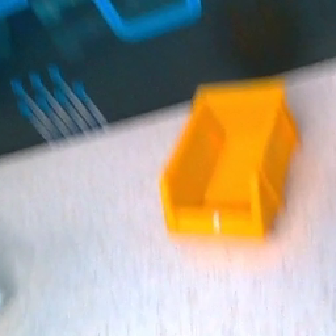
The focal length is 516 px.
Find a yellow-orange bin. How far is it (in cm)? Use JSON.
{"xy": [231, 156], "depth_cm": 65.2}
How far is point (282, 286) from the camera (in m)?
0.50
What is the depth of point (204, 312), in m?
0.52
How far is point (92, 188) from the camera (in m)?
0.74
